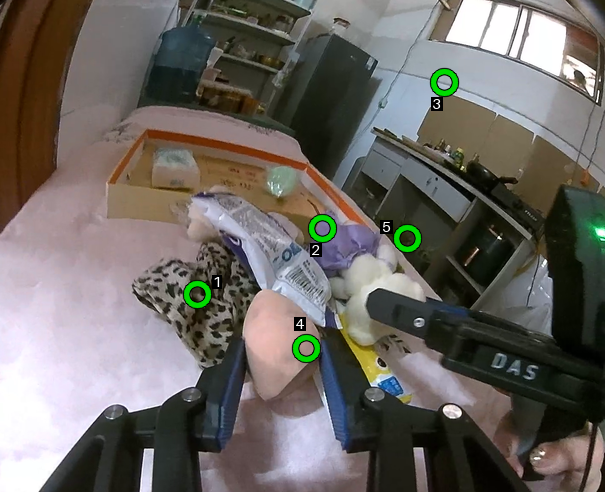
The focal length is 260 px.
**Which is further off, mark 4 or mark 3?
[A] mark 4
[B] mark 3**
[B] mark 3

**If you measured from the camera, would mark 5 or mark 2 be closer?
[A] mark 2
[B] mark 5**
[A] mark 2

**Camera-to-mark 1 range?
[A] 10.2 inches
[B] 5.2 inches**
[B] 5.2 inches

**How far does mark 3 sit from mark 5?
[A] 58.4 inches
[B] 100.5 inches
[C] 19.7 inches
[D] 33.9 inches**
[A] 58.4 inches

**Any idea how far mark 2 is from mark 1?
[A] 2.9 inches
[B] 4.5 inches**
[B] 4.5 inches

